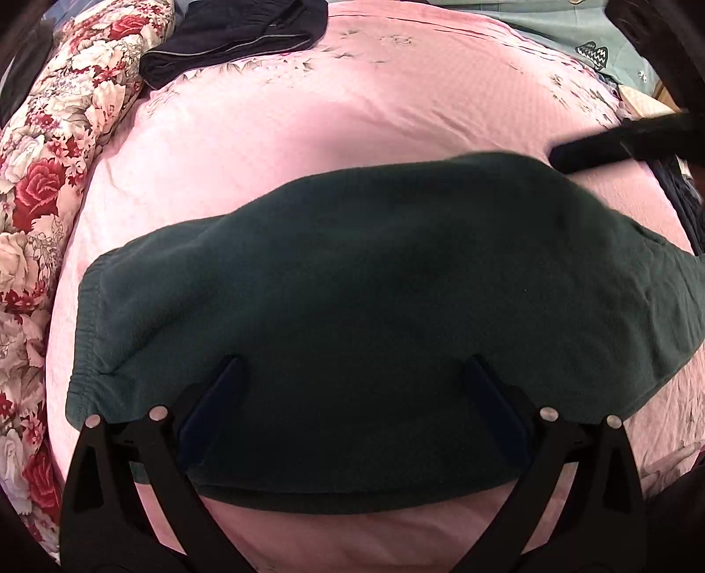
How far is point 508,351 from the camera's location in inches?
4.02

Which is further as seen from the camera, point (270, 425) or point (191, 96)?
point (191, 96)

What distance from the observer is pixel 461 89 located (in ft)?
0.677

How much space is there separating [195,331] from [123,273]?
2.29 inches

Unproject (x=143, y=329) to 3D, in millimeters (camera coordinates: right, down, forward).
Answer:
(-91, 21, 92)

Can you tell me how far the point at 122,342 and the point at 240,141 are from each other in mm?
158

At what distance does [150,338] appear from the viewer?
0.306 feet

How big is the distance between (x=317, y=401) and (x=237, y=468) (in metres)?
0.046

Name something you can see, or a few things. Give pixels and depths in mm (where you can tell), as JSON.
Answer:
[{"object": "teal pillow", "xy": [586, 39]}, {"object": "floral quilt", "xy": [48, 185]}, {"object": "pink bedspread", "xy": [308, 132], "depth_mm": 173}]

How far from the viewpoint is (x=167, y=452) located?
4.5 centimetres

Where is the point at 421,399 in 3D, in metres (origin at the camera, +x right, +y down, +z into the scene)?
(0.026, 0.044, 0.094)

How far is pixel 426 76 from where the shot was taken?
0.698ft

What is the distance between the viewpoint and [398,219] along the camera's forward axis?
0.372 feet

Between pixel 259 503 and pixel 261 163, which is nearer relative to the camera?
pixel 259 503

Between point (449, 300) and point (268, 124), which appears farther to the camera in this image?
point (268, 124)

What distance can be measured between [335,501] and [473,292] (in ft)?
0.344

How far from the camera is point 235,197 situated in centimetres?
15.1

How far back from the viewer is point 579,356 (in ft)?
0.333
